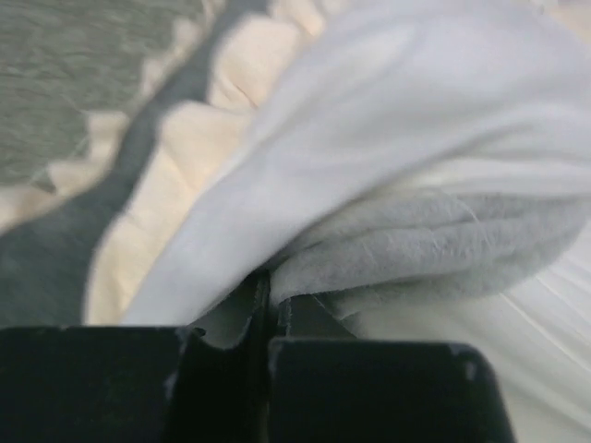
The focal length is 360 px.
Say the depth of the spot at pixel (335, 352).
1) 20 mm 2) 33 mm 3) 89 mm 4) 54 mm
2

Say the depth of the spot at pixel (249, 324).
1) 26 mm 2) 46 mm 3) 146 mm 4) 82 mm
4

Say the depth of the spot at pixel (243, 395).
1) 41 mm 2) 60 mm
2

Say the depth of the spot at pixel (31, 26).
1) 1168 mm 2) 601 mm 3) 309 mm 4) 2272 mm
3

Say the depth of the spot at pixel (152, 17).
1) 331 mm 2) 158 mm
1

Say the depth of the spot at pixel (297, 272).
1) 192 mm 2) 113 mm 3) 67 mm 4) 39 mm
2

